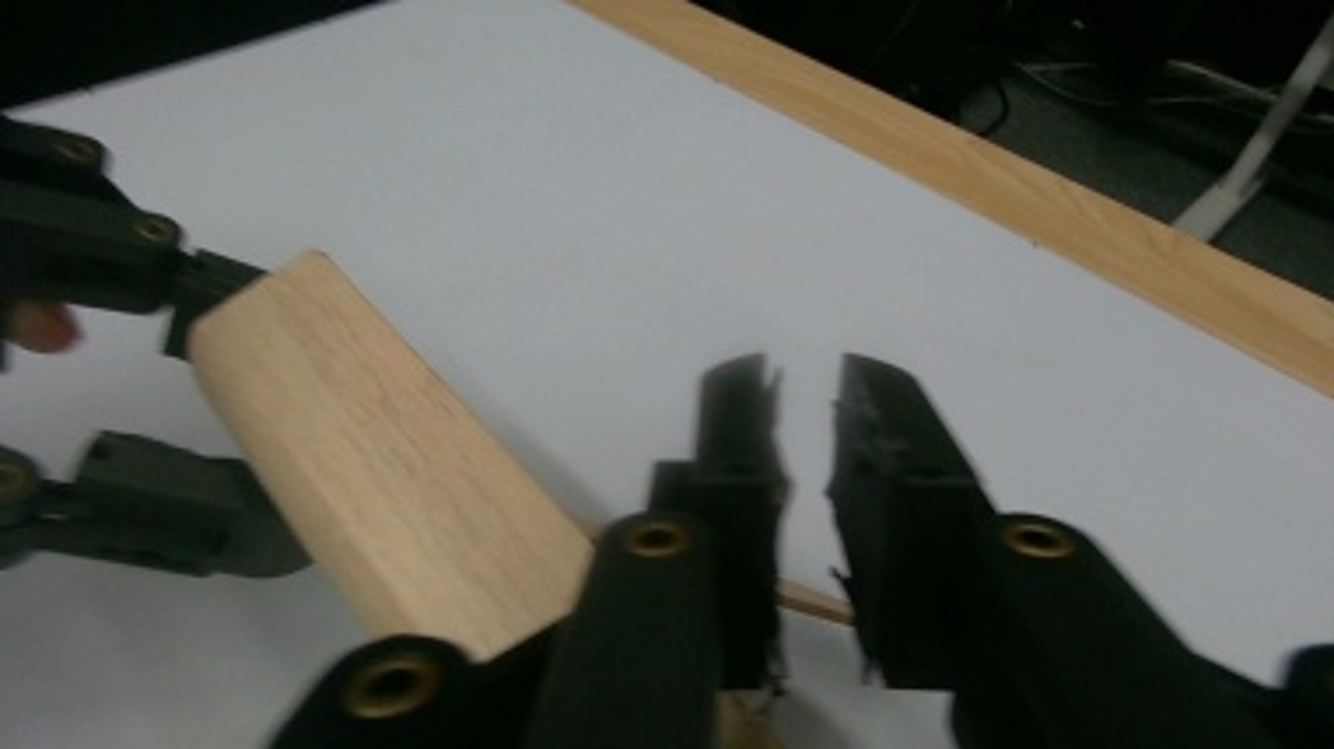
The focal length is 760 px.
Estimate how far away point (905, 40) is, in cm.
138.2
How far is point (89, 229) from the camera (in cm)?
13.7
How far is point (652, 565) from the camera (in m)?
0.066
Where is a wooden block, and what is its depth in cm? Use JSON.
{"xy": [446, 547], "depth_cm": 9.1}
